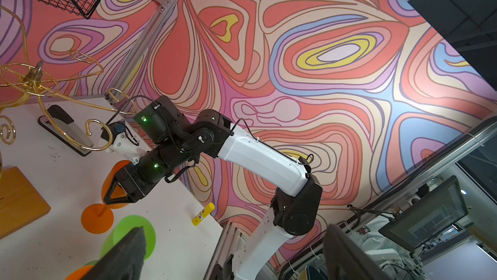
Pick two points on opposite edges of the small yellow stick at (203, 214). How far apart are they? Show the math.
True size: about 10.5 cm
Edge pixels: (193, 225), (214, 204)
Size in pixels = sqrt((214 - 193)^2 + (225 - 204)^2) = 30 px
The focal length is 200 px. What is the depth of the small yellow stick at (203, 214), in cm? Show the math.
Distance = focal length * true size / size in pixels = 200 * 10.5 / 30 = 70.0 cm
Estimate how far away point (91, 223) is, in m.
0.497
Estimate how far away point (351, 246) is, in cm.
8.3
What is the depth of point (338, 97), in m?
0.691
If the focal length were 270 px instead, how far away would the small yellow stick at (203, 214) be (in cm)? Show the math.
Distance = focal length * true size / size in pixels = 270 * 10.5 / 30 = 94.5 cm
